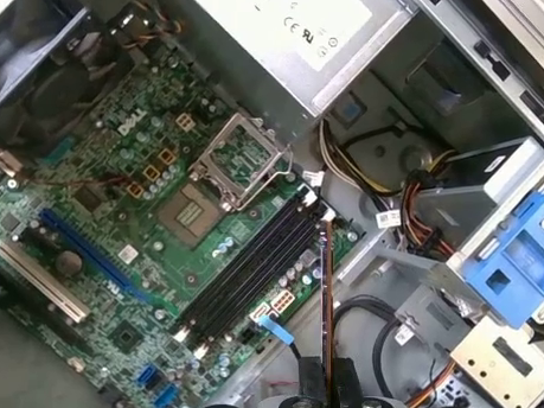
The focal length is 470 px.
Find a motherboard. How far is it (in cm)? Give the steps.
Position in the image: (141, 250)
Opposite edges: (53, 348), (259, 125)
Span in pixels = √((259 − 53)² + (348 − 125)²) = 304 px
Actual span ≈ 24.4 cm
Depth = focal length × actual span / span in pixels = 470 × 24.4 / 304 = 37.7 cm
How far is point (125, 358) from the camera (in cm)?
38.4
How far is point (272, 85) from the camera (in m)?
0.26
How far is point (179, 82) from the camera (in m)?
0.37
